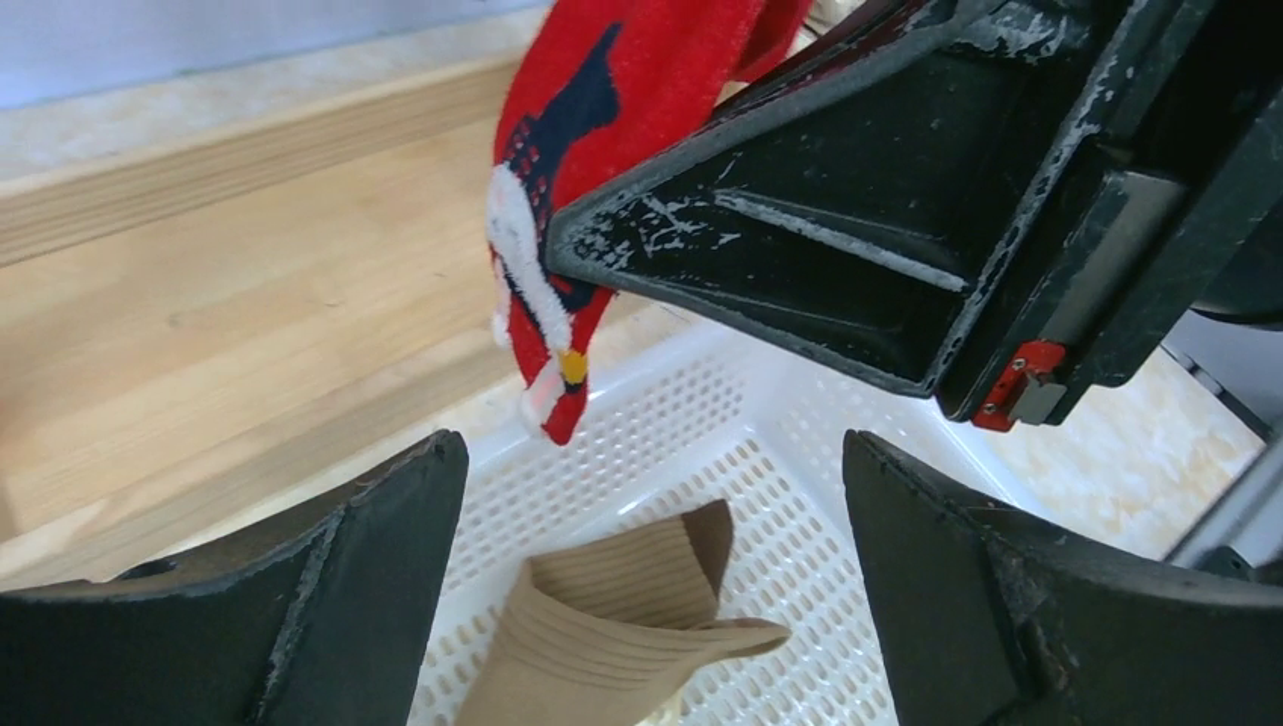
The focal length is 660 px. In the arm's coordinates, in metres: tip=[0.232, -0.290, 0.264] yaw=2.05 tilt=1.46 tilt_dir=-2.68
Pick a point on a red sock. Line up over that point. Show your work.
Red sock: at (630, 64)
Going straight down, the gripper lands at: (583, 625)
Offset right in the image: about -0.014 m (measured in the arm's xy plane; from this camera angle, the point appears right of the landing spot)
Offset up in the image: about 0.050 m
Image right, in the arm's axes = (cos(yaw), sin(yaw)) = (cos(2.05), sin(2.05)) = (-0.461, 0.887)
Image up, in the arm's axes = (-sin(yaw), cos(yaw)) = (-0.887, -0.461)
Move = offset right * image right + offset up * image up = -0.014 * (-0.461, 0.887) + 0.050 * (-0.887, -0.461) = (-0.038, -0.035) m
New position = tip + move = (0.232, -0.290) + (-0.038, -0.035) = (0.194, -0.325) m
Distance to move = sqrt((-0.038)^2 + (-0.035)^2) = 0.052 m
Lined up to begin with (within 0.02 m)? 0.052 >= 0.02, so no
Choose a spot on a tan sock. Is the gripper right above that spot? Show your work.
Tan sock: at (611, 628)
Going straight down, the gripper lands at: (583, 625)
Offset right in the image: about 0.012 m
Offset up in the image: about -0.003 m
Image right, in the arm's axes = (cos(yaw), sin(yaw)) = (cos(2.05), sin(2.05)) = (-0.461, 0.887)
Image up, in the arm's axes = (-sin(yaw), cos(yaw)) = (-0.887, -0.461)
Move = offset right * image right + offset up * image up = 0.012 * (-0.461, 0.887) + (-0.003) * (-0.887, -0.461) = (-0.003, 0.012) m
New position = tip + move = (0.232, -0.290) + (-0.003, 0.012) = (0.229, -0.278) m
Distance to move = sqrt((-0.003)^2 + 0.012^2) = 0.012 m
Lined up (within 0.02 m)? 0.012 < 0.02, so yes
